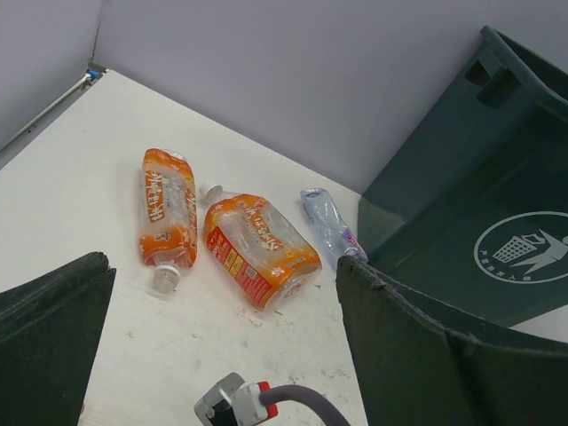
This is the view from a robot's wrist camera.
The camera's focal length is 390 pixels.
Operator: Which image half, left or right, should the arm drop a lid in so it is on the other side from the part of the bin at [486, 203]? Format: JSON
Robot: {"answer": "left"}
Operator: Which image half, right or left, should the arm drop a lid in so it shares a side with the slim orange bottle at [167, 191]? Format: JSON
Robot: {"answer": "left"}
